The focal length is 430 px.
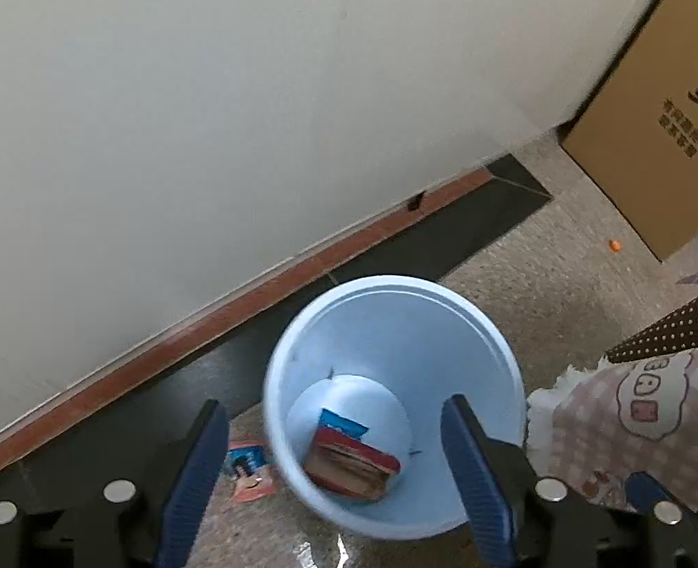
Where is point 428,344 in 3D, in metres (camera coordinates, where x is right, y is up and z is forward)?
(0.094, -0.070, 0.490)

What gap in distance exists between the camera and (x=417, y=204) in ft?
2.62

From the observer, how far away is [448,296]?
1.384 feet

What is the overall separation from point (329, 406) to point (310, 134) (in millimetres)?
355

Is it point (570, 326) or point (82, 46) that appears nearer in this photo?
point (82, 46)

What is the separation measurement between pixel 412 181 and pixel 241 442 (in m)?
0.48

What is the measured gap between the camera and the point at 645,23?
2.325 feet

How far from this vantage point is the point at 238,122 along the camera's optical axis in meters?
0.32

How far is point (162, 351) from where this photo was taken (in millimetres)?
572

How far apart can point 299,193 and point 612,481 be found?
44.1 cm

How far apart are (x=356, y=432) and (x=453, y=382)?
0.16 m

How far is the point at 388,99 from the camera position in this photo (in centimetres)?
43.4

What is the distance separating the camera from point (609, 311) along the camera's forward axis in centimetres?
82.1

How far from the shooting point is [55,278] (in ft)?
1.01

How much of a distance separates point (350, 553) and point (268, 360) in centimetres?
31.7

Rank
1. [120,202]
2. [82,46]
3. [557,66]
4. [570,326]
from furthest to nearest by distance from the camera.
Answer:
[570,326], [557,66], [120,202], [82,46]

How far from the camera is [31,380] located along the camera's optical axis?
0.39 metres

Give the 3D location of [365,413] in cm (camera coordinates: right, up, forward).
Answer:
(2.3, -17.8, 57.0)

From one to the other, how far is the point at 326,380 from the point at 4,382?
1.386 feet

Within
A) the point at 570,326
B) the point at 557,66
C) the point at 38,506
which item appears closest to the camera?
the point at 38,506

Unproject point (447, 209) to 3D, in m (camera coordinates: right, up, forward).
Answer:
(0.200, 0.151, 0.841)

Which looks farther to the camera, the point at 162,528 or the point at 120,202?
the point at 120,202

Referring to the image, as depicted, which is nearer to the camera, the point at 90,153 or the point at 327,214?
the point at 90,153
